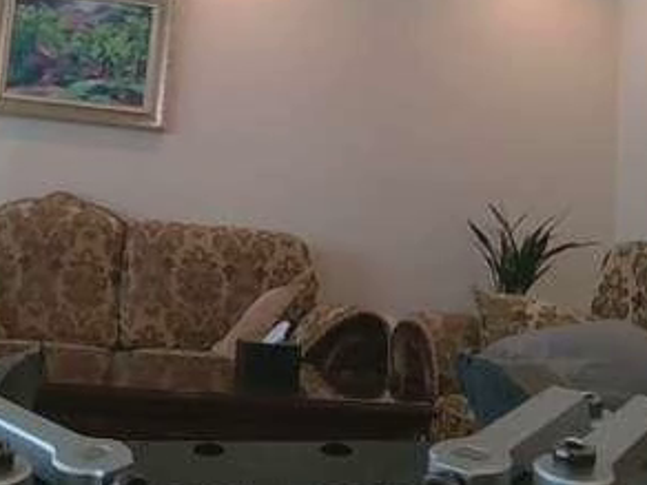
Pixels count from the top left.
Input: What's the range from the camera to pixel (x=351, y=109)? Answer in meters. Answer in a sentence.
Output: From the viewpoint of this photo, pixel (x=351, y=109) is 3.816 meters away.
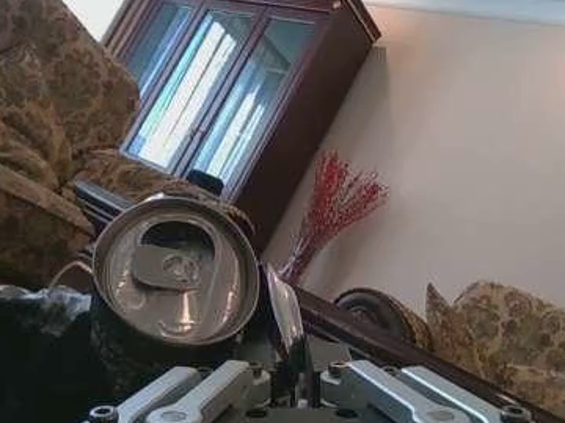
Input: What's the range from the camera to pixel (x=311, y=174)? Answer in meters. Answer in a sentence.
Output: From the viewpoint of this photo, pixel (x=311, y=174) is 3.219 meters away.
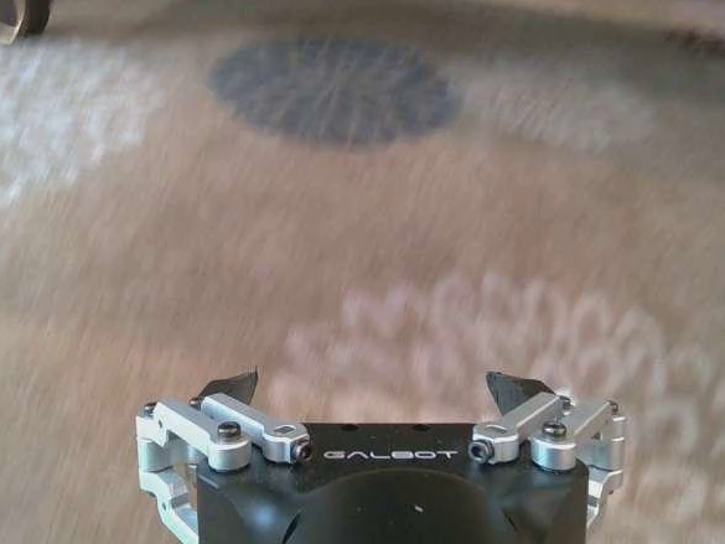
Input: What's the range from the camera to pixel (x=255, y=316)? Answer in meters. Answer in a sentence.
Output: From the viewpoint of this photo, pixel (x=255, y=316) is 0.403 meters away.
